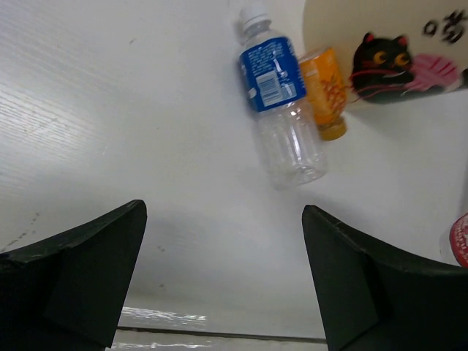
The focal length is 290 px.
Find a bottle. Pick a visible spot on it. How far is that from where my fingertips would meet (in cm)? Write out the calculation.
Where the fingertips would meet: pixel (222, 210), depth: about 14.9 cm
Bottle: pixel (289, 142), depth: about 34.4 cm
Forward = object depth - fingertip depth = 34.4 - 14.9 = 19.5 cm
Right of the fingertips: about 7.3 cm
Down from the fingertips: about -5.9 cm
Total distance = sqrt(forward^2 + right^2 + down^2) = sqrt(19.5^2 + 7.3^2 + (-5.9)^2) = 21.6 cm
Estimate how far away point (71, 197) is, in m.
0.259
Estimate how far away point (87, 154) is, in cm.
26.5
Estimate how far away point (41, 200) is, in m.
0.247
